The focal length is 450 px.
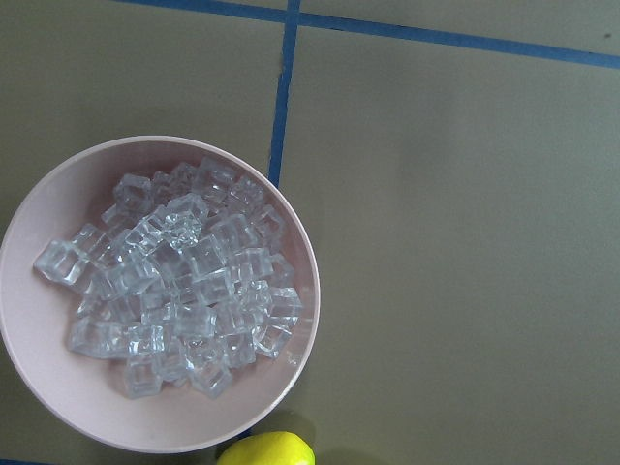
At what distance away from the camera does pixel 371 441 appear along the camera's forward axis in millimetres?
389

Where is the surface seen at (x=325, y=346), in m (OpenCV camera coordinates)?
(0.012, 0.098, 0.382)

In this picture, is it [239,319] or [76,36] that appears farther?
[76,36]

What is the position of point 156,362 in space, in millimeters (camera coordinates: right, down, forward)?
(-113, 96, 326)

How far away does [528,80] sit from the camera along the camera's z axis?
37.0 centimetres

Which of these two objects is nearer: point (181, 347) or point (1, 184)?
point (181, 347)

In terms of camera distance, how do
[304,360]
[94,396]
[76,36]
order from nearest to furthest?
[304,360] < [94,396] < [76,36]

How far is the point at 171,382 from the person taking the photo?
336 millimetres

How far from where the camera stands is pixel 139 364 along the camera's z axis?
32.9cm

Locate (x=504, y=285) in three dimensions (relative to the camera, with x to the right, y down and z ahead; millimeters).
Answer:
(165, 46, 383)

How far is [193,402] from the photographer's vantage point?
1.088 feet

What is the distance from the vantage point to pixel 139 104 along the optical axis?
1.192 ft

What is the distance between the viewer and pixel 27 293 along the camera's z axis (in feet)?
0.974

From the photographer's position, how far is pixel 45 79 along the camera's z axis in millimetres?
360

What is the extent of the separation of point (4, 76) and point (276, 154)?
0.745 feet

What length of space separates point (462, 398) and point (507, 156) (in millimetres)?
211

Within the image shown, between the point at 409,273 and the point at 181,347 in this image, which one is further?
the point at 409,273

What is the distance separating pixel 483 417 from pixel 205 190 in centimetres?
30.5

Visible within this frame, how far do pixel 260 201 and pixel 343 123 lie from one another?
110 mm

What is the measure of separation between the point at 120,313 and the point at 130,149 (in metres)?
0.123

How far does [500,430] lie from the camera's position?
392 mm

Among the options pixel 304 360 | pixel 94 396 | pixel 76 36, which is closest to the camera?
pixel 304 360

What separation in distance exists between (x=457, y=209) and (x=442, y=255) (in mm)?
40
